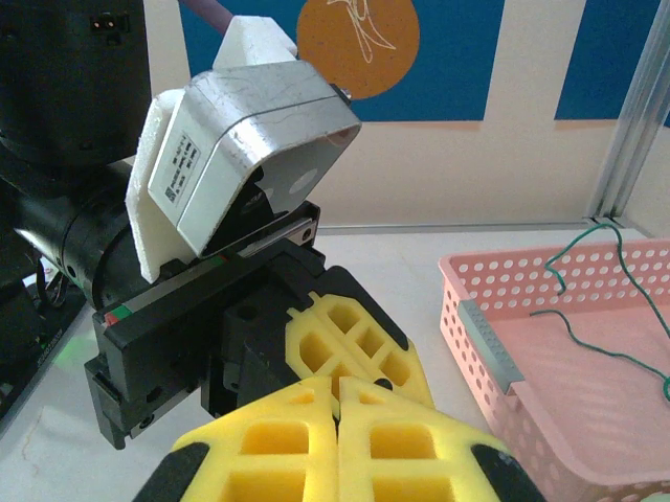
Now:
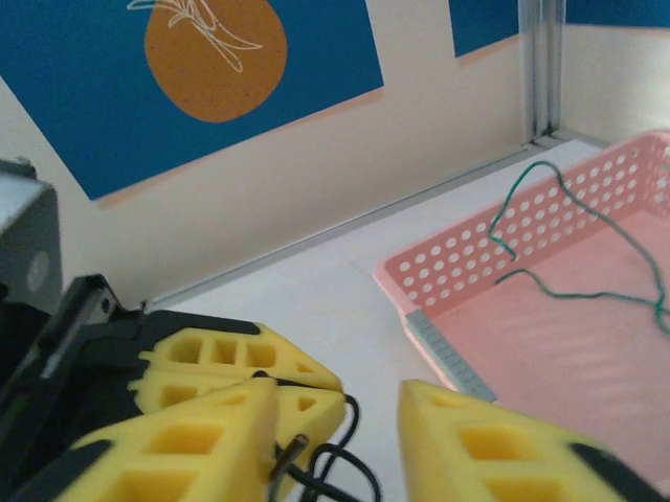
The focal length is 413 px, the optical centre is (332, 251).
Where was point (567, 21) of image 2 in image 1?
[665, 124]
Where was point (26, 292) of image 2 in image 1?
moved
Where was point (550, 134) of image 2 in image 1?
[611, 217]
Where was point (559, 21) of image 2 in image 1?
[658, 122]
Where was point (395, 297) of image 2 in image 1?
[453, 286]
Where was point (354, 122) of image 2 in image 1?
[444, 142]
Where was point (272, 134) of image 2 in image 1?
[372, 126]
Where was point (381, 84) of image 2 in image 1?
[481, 118]
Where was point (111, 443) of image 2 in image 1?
on the gripper
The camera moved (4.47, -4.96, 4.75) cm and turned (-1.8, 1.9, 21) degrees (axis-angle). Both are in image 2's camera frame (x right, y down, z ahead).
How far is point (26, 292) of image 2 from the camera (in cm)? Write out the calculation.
In image 1: it moved, so can't triangulate
Depth by eye ≈ 9.6 cm
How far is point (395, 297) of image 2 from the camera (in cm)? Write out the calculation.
In image 1: (453, 286)
Lens distortion: small
Corrected for the turn = (453, 286) rotated by (1.8, -1.9, -21) degrees = (441, 230)
Disparity in y = 230 - 297 = -67 px
Pixels from centre = 230 - 251 = -21 px
Depth = (focal length · move down - pixels from centre · move ahead) / disparity = (413 · (-4.96) - (-21) · 4.75) / (-67) = (-2048.48 - (-99.75)) / (-67) = -1948.73 / (-67) = 29.1 cm
